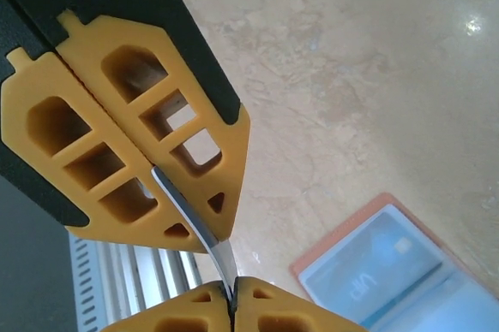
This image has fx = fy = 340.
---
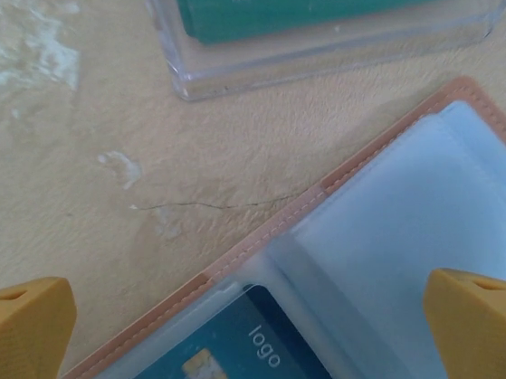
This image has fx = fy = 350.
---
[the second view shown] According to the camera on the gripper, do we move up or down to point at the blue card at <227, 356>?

down

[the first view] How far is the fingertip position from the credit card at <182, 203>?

33 millimetres

